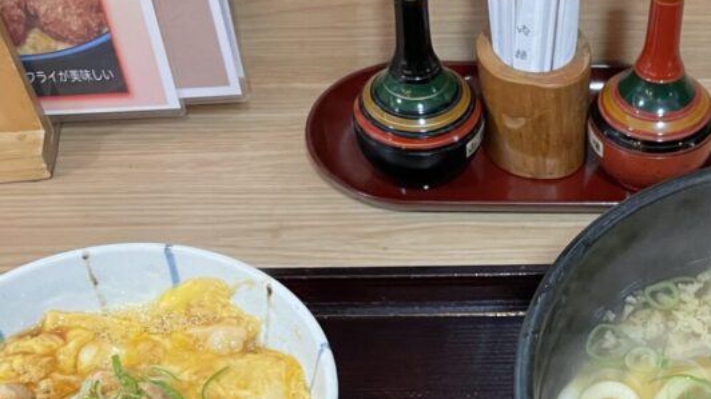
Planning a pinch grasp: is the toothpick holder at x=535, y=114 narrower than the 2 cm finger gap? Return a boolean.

False

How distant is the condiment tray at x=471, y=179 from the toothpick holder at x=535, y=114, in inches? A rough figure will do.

Approximately 2 in.

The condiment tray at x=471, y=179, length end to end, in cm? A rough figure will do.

Approximately 18 cm.

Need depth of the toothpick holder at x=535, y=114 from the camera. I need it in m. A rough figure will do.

Approximately 0.67 m.

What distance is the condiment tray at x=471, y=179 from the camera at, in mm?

Approximately 694 mm.

